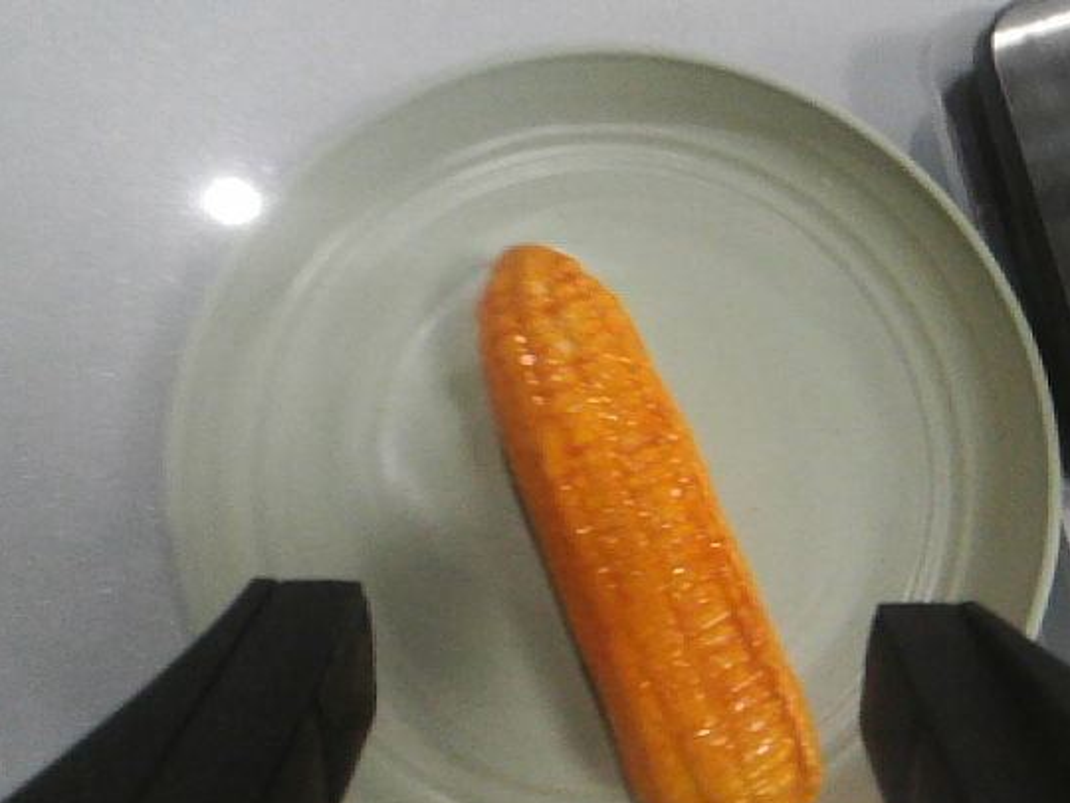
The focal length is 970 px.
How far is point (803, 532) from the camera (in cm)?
23.8
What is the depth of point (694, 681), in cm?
18.8
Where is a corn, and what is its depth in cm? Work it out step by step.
Location: (698, 688)
Edge pixels: (552, 581), (721, 518)
Size in pixels = sqrt((721 - 552)^2 + (581 - 518)^2) = 180 px
True size: about 3.8 cm
Distance from the camera = focal length * true size / size in pixels = 970 * 3.8 / 180 = 20.5 cm
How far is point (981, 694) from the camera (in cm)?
9.1
